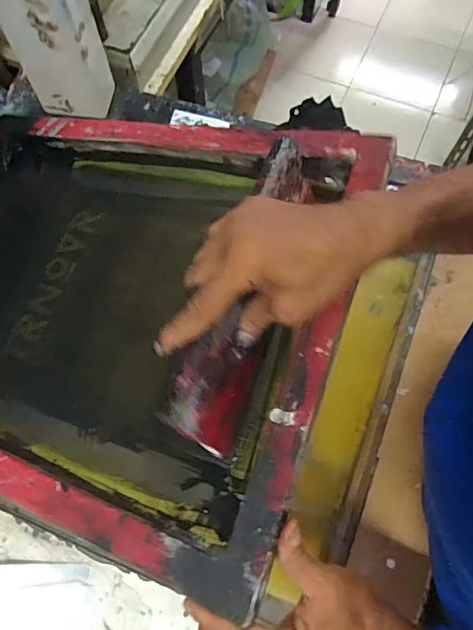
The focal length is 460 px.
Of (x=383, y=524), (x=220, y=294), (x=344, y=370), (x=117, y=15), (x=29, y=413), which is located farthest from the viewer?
(x=117, y=15)

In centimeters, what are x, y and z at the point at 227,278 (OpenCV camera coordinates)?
(-0.6, -2.2, 28.2)

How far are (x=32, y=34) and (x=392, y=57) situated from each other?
1.601 metres

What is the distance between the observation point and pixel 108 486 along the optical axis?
387 mm

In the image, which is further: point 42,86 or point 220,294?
point 42,86

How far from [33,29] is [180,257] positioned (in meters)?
0.322

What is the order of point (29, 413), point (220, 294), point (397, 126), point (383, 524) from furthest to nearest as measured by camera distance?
point (397, 126) > point (383, 524) > point (29, 413) > point (220, 294)

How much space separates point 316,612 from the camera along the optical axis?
0.319 m

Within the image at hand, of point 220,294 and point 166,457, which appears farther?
point 166,457

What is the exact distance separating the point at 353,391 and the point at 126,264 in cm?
30.4

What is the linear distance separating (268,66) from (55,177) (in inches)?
52.87

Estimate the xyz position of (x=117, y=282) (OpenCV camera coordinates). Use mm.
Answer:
(-126, -34, 475)

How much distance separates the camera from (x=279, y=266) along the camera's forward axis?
0.282m

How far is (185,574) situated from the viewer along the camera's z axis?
0.318 meters

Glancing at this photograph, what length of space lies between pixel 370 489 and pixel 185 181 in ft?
1.262

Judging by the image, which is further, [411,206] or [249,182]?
[249,182]

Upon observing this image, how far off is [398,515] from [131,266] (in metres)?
0.379

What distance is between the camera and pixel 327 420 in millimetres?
560

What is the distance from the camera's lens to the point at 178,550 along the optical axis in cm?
32.4

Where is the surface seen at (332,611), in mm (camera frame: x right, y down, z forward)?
(66, 207, 321)

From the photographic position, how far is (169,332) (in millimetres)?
303

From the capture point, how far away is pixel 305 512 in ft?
1.701

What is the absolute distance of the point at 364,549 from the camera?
0.469m
